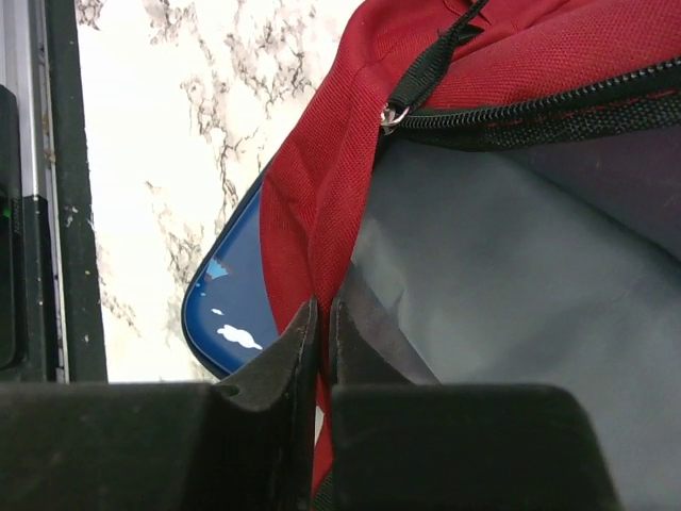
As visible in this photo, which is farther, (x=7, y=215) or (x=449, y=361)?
(x=7, y=215)

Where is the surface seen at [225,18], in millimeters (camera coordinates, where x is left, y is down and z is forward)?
(88, -178, 308)

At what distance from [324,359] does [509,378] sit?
0.401 ft

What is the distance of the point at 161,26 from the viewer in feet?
1.012

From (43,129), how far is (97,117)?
0.039m

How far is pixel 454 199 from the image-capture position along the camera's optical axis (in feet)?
0.740

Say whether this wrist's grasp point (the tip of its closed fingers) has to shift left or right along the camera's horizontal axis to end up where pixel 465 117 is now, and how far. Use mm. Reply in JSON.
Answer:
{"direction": "right", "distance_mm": 44}

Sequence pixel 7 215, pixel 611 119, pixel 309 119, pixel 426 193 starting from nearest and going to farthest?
pixel 611 119, pixel 309 119, pixel 426 193, pixel 7 215

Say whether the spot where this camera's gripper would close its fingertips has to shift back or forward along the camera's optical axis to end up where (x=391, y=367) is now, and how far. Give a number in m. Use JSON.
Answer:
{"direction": "back", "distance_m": 0.060}

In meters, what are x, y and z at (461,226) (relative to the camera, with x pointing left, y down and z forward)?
(-0.063, -0.017, 0.224)

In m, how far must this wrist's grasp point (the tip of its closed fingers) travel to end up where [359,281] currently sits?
0.068

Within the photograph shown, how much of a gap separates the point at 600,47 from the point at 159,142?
0.858ft

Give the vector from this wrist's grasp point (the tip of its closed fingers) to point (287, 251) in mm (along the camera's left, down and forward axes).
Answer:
(18, -22, 33)

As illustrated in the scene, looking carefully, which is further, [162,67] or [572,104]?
[162,67]

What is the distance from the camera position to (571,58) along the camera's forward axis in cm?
11.5

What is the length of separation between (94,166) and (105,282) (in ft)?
0.272

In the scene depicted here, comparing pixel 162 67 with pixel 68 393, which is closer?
pixel 68 393

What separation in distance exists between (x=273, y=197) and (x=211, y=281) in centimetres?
6.4

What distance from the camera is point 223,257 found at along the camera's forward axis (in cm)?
22.1

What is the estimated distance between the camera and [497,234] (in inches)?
8.80

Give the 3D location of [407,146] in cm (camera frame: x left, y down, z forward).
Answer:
(-3.5, -6.1, 22.8)

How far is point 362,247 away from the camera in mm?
219

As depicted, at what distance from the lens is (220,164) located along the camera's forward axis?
277 millimetres

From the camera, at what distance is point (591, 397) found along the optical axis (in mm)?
201

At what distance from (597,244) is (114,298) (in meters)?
0.280

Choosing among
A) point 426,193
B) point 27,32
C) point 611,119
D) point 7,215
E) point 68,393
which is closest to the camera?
point 68,393

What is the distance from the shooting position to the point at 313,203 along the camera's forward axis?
0.170 metres
